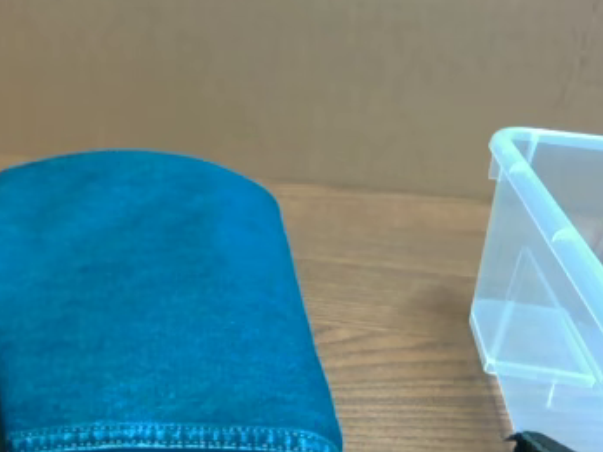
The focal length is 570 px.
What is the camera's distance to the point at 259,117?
594 mm

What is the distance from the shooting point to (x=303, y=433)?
9.90 inches

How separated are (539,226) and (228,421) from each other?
0.175 meters

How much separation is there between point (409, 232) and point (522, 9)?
0.746 ft

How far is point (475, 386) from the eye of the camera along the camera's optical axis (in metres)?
0.365

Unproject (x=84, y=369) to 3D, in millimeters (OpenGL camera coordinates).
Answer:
(-104, -69, -258)

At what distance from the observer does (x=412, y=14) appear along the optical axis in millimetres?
552

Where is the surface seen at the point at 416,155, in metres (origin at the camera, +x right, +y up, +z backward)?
(0.117, 0.073, -0.614)

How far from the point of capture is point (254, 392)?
26.4cm

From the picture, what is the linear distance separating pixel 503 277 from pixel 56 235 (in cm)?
29.0

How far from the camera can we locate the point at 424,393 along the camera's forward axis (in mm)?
353

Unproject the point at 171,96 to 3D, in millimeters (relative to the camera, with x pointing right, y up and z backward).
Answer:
(-137, 135, -584)

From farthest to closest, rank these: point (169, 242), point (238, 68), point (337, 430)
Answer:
point (238, 68)
point (169, 242)
point (337, 430)

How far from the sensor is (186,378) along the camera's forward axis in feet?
0.859

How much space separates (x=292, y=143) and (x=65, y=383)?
1.323ft

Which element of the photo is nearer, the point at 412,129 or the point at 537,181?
the point at 537,181

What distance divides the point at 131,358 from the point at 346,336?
171 millimetres

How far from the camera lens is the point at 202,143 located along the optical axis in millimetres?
606

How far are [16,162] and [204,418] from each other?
1.534 feet

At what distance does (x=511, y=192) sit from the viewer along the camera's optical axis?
33.8 cm

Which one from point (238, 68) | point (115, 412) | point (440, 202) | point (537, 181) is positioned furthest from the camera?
point (440, 202)

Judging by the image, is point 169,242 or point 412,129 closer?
point 169,242

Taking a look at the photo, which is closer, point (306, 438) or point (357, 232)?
point (306, 438)
